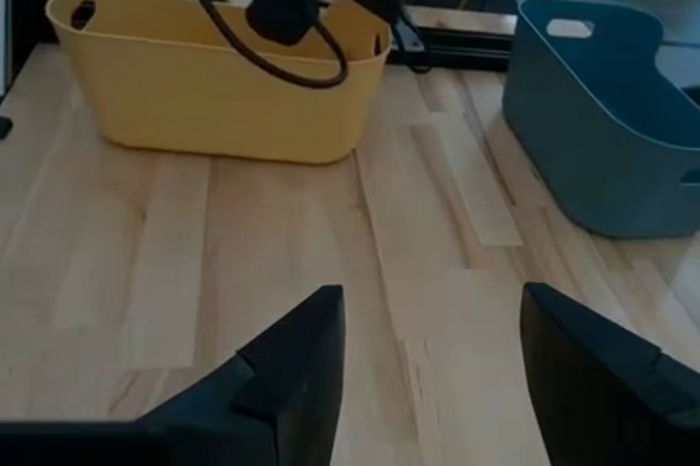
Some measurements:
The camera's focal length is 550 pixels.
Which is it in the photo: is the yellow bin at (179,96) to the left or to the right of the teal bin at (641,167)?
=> left
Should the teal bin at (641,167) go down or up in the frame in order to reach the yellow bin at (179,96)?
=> up
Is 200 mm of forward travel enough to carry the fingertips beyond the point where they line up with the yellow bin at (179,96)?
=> no
